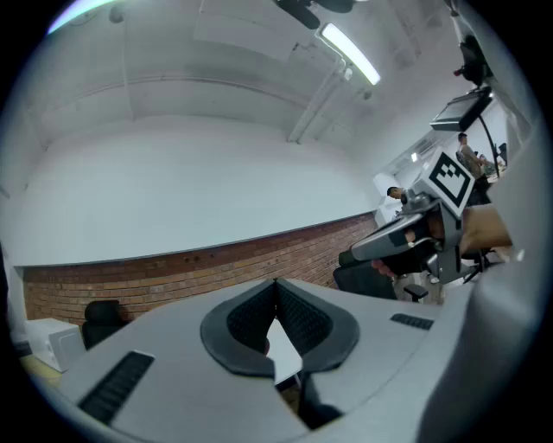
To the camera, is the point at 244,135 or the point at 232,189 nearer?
the point at 232,189

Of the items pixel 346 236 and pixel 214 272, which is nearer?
pixel 214 272

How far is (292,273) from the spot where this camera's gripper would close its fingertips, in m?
1.18

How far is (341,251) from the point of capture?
1617mm

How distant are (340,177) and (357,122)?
5.259 ft

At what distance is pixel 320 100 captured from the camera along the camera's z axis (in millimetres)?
1484

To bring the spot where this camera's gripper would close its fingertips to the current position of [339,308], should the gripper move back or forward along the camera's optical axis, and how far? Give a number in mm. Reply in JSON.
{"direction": "back", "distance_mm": 49}

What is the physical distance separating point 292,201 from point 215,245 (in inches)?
34.31

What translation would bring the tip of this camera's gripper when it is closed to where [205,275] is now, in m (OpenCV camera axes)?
(-0.532, 0.370, 0.756)

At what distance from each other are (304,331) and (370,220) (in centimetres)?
308.7

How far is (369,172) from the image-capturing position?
8.659 feet

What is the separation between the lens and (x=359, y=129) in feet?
8.30

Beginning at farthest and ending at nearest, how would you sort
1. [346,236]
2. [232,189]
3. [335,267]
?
1. [346,236]
2. [335,267]
3. [232,189]

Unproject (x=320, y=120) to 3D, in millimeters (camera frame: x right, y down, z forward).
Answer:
(850, -1860, 2045)

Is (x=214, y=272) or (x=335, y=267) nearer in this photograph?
(x=214, y=272)

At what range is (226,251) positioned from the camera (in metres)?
1.01

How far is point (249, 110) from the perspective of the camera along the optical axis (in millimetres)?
1507

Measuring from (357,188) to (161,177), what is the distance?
9.999ft

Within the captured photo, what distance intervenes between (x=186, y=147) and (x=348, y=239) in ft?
7.66

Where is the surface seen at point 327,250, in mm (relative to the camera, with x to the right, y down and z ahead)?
(631, 380, 1497)

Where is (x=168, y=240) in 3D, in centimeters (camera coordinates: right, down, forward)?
(-71.3, 14.0, 72.2)

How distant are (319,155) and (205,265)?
2.38 meters

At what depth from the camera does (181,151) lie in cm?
99.3

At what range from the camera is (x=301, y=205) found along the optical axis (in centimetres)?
141.0

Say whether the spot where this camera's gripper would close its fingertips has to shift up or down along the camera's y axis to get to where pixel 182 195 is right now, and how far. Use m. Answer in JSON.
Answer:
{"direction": "up", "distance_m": 0.239}

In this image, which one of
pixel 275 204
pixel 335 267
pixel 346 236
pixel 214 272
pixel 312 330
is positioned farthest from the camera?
pixel 346 236

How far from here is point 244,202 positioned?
1.10 meters
